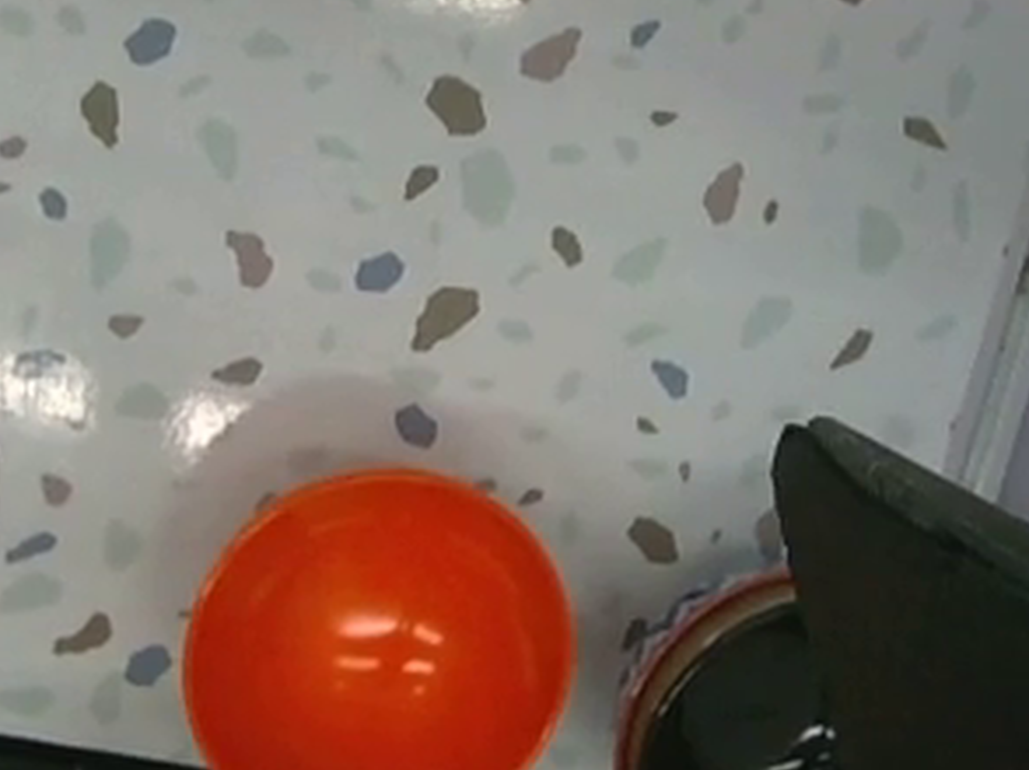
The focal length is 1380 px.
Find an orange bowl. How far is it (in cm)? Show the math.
Location: (379, 656)
Endpoints: (190, 720), (565, 595)
Apparent size = sqrt((565 - 190)^2 + (720 - 595)^2) = 395 px
Physical size: about 11.4 cm
Depth = focal length * physical size / apparent size = 1380 * 11.4 / 395 = 39.8 cm
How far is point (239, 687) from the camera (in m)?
0.405
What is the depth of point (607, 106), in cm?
44.4
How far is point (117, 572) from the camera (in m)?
0.435
